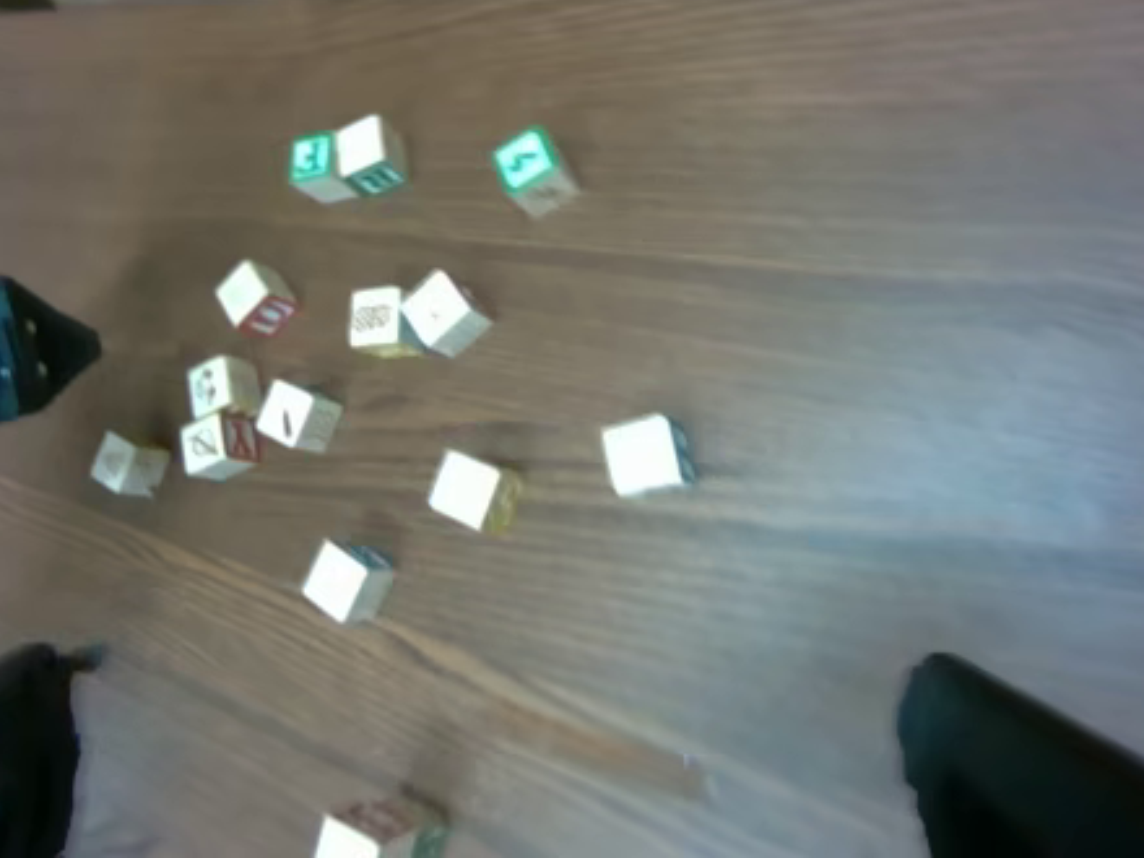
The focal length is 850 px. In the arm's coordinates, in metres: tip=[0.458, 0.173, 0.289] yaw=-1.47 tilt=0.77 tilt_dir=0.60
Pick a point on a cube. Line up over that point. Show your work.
Cube: pixel (648, 451)
Where the gripper would land: (803, 614)
Gap right in the image: about -0.057 m
Gap up in the image: about 0.068 m
Image right, in the arm's axes = (cos(yaw), sin(yaw)) = (cos(-1.47), sin(-1.47)) = (0.101, -0.995)
Image up, in the arm's axes = (-sin(yaw), cos(yaw)) = (0.995, 0.101)
Move = gap right * image right + gap up * image up = -0.057 * (0.101, -0.995) + 0.068 * (0.995, 0.101) = (0.062, 0.064) m
Target = tip + move = (0.458, 0.173) + (0.062, 0.064) = (0.520, 0.237) m
Length of the move = sqrt(0.062^2 + 0.064^2) = 0.089 m
Lined up before moving (within 0.02 m)? 0.089 >= 0.02, so no
